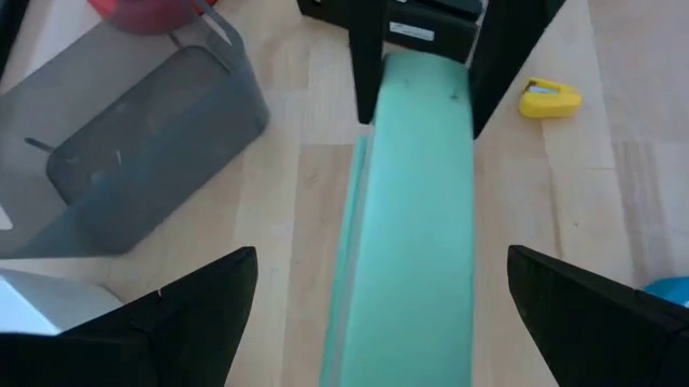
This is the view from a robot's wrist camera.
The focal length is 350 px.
distance between point <67, 128> and point <362, 248> (centimetres)	33.5
point <420, 54> z distance from camera (centimetres)	10.7
point <182, 159>–point <651, 94> distance (centimetres)	35.1
point <362, 248> camera distance (centimetres)	7.9
estimated depth of point <651, 94> (centimetres)	26.4
relative depth point <67, 128> wrt point <182, 159> (centimetres)	6.0
